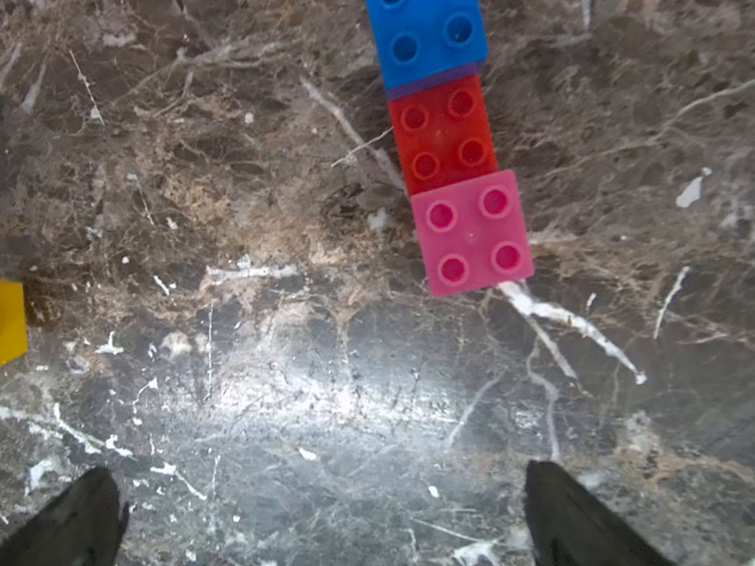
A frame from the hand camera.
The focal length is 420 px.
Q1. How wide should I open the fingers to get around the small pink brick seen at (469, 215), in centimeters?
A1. About 3.1 centimeters across.

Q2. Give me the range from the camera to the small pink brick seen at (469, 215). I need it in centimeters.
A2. Depth: 13.4 centimeters.

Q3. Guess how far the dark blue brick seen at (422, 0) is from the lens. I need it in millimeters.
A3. I'd say 131 millimeters.

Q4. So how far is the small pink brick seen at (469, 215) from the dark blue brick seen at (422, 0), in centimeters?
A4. ~6.4 centimeters

